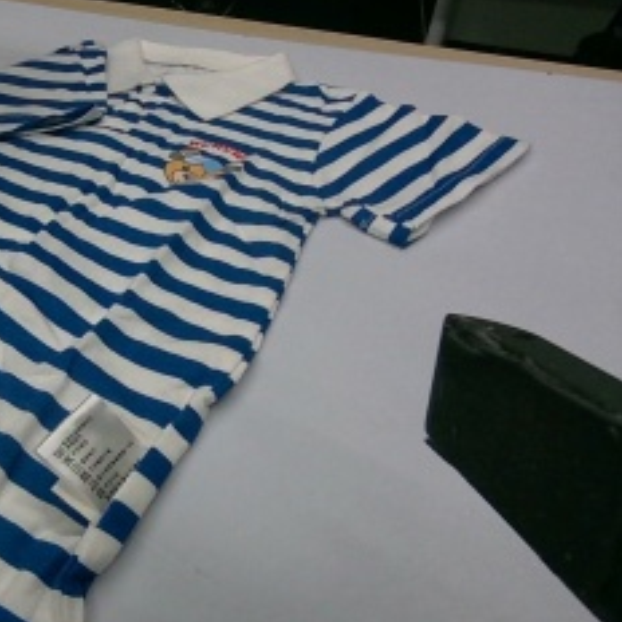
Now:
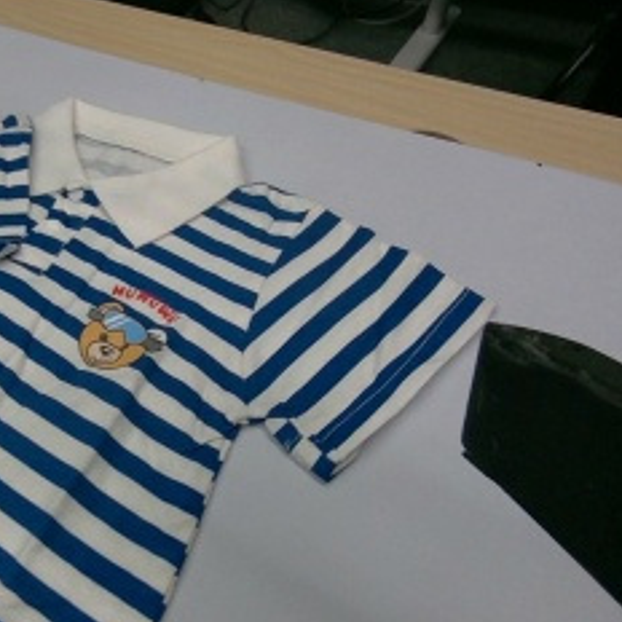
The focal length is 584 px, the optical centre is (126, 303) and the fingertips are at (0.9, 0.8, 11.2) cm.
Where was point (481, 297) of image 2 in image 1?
[516, 140]
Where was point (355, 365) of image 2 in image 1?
[415, 179]
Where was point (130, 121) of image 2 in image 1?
[190, 50]
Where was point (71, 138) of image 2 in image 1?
[140, 60]
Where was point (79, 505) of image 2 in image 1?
[179, 260]
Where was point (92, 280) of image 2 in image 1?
[170, 137]
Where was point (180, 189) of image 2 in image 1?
[242, 82]
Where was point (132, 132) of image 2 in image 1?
[194, 55]
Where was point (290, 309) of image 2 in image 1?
[351, 151]
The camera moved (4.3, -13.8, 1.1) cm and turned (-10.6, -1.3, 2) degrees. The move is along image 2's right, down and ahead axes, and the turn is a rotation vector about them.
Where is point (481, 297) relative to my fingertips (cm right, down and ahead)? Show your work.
Match in image 1: (516, 140)
Lens distortion: small
Corrected for the turn = (516, 140) rotated by (10.6, 1.3, -2) degrees = (558, -4)
Shift in y = -4 - 297 = -301 px
Pixels from centre = -4 - 303 = -307 px
Depth = (focal length * move down - pixels from centre * move ahead) / shift = (584 * (-13.8) - (-307) * 1.1) / (-301) = (-8059.2 - (-337.7)) / (-301) = -7721.5 / (-301) = 25.7 cm
Right of the camera = (x - centre x) * depth / focal length = (481 - 126) * 25.7 / 584 = 15.6 cm
Down from the camera = (y - centre y) * depth / focal length = (297 - 303) * 25.7 / 584 = -0.3 cm
From the fingertips = (right, down, depth) - fingertips = (15.6, -0.3, 25.7) - (0.9, 0.8, 11.2) = (14.7, -1.1, 14.5) cm
Would closing now pinch that exact spot? no
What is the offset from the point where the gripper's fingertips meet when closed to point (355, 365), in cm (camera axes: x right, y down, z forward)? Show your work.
Match in image 1: (415, 179)
Lens distortion: small
Corrected for the turn = (415, 179) rotated by (10.6, 1.3, -2) degrees = (443, 46)
Shift in y = 46 - 365 = -319 px
Pixels from centre = 46 - 303 = -257 px
Depth = (focal length * move down - pixels from centre * move ahead) / shift = (584 * (-13.8) - (-257) * 1.1) / (-319) = (-8059.2 - (-282.7)) / (-319) = -7776.5 / (-319) = 24.4 cm
Right of the camera = (x - centre x) * depth / focal length = (355 - 126) * 24.4 / 584 = 9.6 cm
Down from the camera = (y - centre y) * depth / focal length = (365 - 303) * 24.4 / 584 = 2.6 cm
From the fingertips = (right, down, depth) - fingertips = (9.6, 2.6, 24.4) - (0.9, 0.8, 11.2) = (8.7, 1.8, 13.2) cm
Would closing now pinch that exact spot? no
